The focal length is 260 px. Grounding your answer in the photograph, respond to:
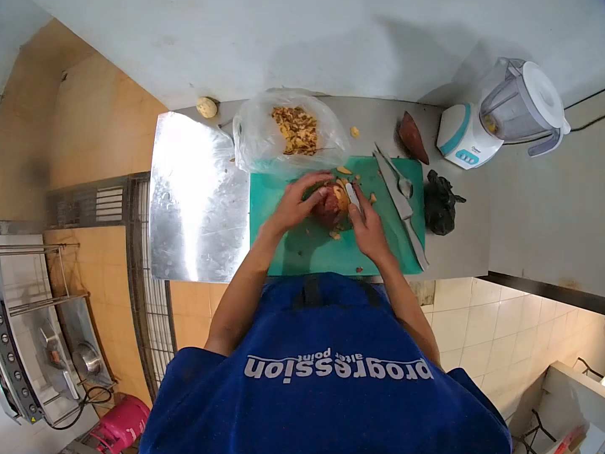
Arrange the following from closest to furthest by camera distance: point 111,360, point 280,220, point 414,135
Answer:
point 280,220 → point 414,135 → point 111,360

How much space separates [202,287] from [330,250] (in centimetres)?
114.7

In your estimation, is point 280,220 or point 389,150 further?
point 389,150

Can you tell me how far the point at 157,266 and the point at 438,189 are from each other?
774 millimetres

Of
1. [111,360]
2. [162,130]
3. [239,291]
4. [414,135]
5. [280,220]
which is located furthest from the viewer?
[111,360]

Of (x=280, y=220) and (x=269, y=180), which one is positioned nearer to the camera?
(x=280, y=220)

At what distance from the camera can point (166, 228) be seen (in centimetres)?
64.8

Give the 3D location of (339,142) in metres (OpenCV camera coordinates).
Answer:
(0.087, -0.195, 0.574)

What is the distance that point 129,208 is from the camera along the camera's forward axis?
146.0 cm

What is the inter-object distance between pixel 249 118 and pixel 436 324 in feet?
5.22

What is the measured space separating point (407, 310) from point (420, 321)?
1.42 inches

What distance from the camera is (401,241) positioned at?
0.62m

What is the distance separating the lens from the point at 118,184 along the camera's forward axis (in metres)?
1.47

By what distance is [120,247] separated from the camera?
1.46 metres

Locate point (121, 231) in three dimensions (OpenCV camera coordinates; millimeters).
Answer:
(-1237, 21, 1454)

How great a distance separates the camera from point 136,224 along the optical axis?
145.4 cm

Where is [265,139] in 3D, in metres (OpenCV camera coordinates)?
(-0.079, -0.189, 0.536)

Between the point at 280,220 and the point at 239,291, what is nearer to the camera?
the point at 239,291

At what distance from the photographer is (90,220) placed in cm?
153.8

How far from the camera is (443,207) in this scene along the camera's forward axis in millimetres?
580

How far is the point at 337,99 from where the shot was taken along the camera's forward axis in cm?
64.6

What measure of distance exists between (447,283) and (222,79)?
1.60 meters

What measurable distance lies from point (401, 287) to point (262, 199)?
386mm
